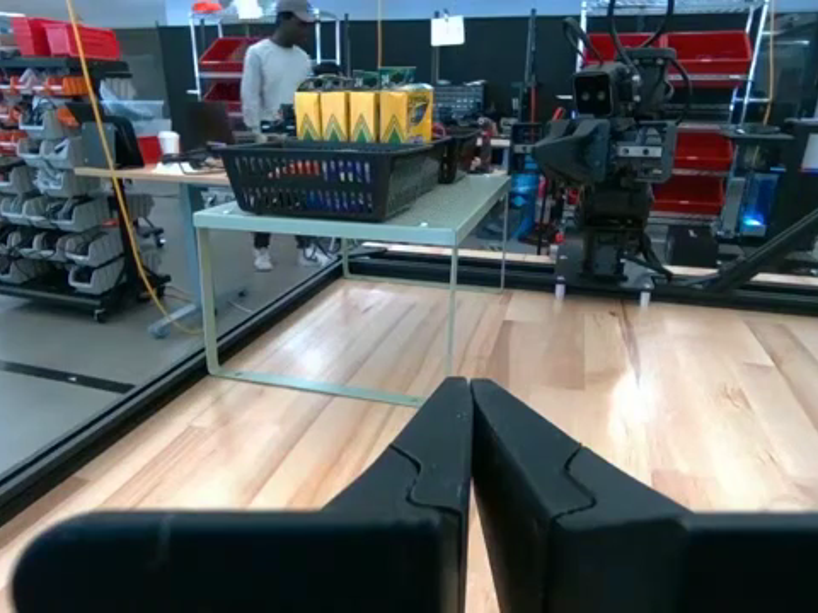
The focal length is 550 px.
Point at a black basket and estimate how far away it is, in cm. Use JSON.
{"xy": [357, 181], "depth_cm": 41.4}
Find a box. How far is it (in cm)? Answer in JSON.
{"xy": [406, 111], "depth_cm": 50.7}
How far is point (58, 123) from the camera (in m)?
2.42
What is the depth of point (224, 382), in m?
0.51
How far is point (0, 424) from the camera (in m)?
1.89
